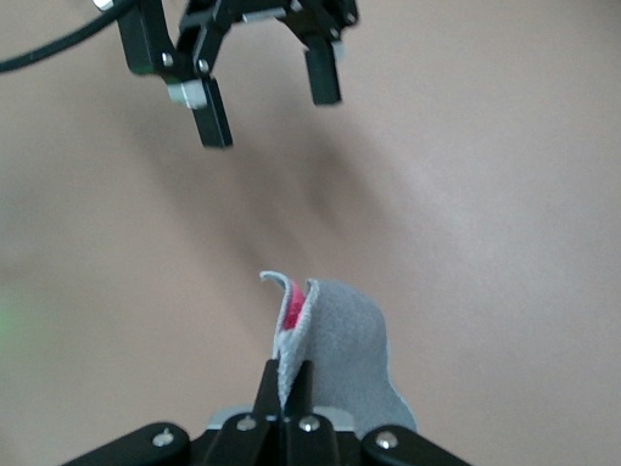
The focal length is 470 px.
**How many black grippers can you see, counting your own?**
You can see two black grippers.

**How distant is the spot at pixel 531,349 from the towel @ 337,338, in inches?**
13.7

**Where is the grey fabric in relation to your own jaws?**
The grey fabric is held between your jaws at the bottom of the view.

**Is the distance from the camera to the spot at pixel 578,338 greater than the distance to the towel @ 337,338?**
Yes

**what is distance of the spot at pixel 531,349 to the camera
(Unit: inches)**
17.9

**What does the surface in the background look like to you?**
It is a plain, blurry beige surface with soft shadows on it.

